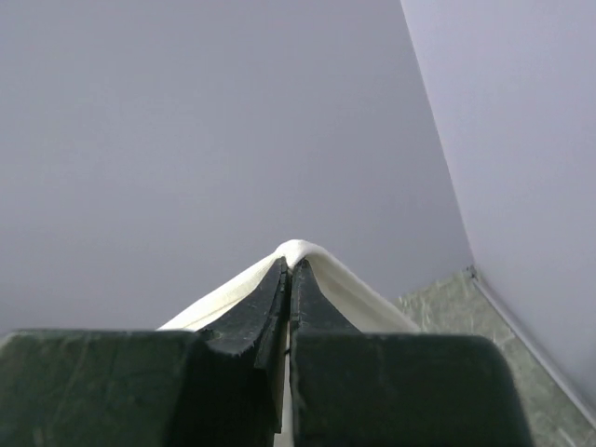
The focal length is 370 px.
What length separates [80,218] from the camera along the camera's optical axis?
29.06 inches

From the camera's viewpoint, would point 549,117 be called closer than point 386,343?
No

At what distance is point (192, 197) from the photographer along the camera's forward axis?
2.438ft

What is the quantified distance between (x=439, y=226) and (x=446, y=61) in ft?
1.272

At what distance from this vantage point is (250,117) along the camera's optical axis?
2.232 feet

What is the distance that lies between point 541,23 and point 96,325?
3.269 feet

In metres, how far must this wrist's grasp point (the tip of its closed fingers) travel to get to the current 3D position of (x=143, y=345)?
0.117

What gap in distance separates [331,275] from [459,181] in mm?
661

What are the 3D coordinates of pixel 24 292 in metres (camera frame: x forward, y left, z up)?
(0.808, 0.627, -0.159)

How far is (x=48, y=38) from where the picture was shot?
23.10 inches

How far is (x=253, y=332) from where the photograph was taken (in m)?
0.076

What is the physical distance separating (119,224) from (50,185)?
0.467 ft

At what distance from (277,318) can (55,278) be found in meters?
0.901

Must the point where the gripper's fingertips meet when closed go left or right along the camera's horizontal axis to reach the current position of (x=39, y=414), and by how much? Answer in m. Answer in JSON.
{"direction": "left", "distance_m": 0.016}

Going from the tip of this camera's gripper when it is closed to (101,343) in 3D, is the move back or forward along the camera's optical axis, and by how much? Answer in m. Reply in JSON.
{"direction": "back", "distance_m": 0.116}

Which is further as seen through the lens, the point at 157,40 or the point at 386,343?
the point at 157,40

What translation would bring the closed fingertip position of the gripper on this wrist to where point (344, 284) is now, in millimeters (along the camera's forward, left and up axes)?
(17, -23, -10)

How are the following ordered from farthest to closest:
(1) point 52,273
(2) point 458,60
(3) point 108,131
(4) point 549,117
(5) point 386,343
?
(1) point 52,273 > (3) point 108,131 > (2) point 458,60 > (4) point 549,117 > (5) point 386,343

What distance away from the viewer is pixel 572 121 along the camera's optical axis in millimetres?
364

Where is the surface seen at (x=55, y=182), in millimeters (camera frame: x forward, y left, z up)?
(699, 483, 75)

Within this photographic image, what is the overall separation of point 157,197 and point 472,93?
59.5 cm

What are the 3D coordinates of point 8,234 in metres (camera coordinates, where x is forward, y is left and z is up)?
(0.738, 0.605, -0.025)

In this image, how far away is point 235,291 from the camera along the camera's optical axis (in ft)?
0.527

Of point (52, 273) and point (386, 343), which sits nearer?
point (386, 343)

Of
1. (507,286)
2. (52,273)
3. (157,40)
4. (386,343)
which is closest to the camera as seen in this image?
(386,343)

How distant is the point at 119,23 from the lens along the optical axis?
58.7 centimetres

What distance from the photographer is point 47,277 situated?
795 mm
